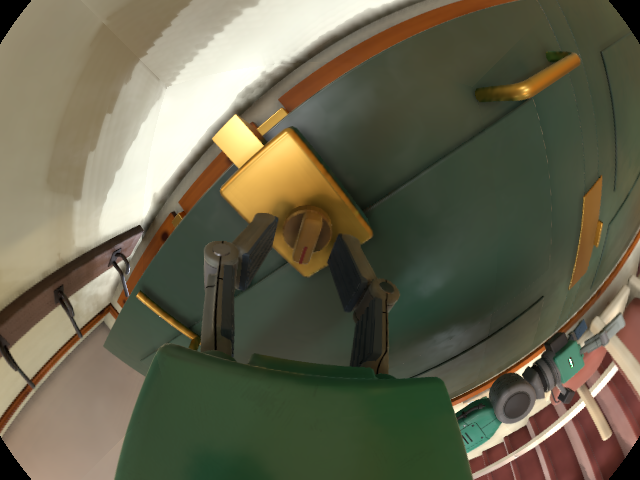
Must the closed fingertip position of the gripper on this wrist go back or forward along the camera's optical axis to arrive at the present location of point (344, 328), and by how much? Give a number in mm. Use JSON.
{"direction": "forward", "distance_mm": 135}

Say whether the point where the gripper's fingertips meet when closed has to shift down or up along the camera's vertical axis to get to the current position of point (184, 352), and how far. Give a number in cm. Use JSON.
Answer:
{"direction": "down", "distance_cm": 1.7}

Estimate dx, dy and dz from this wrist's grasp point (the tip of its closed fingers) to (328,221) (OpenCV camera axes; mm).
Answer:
(15, -18, 21)

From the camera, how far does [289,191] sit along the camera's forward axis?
148 millimetres

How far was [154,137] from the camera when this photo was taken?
188 millimetres

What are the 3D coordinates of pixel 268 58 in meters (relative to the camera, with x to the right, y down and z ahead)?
(-0.062, -0.218, 0.205)

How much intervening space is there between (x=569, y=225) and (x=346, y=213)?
1.242 feet

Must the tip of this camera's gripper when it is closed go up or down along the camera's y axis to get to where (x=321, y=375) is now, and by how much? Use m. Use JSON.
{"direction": "down", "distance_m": 0.025}

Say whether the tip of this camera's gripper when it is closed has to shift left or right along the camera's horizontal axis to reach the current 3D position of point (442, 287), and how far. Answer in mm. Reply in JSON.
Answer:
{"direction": "right", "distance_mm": 151}

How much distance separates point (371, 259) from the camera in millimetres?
208

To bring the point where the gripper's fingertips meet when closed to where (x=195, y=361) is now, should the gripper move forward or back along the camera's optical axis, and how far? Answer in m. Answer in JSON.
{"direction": "back", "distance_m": 0.092}

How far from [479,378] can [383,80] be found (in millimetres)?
722

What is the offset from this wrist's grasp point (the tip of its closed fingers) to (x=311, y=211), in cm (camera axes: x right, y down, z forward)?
(0.4, -2.4, 1.7)

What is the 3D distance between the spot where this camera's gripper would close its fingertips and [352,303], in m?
0.041

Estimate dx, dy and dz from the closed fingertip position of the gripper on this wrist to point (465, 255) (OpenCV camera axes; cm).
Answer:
(16.7, 1.1, 8.3)

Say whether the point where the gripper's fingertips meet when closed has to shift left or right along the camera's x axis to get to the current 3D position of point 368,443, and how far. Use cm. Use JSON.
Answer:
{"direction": "right", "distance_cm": 1.8}

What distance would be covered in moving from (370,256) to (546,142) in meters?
0.248

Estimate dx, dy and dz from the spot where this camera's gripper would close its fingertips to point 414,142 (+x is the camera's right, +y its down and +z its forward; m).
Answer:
(0.084, -0.083, 0.031)

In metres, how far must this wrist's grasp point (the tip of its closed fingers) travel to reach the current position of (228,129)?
0.095

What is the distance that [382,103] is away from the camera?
14.3cm
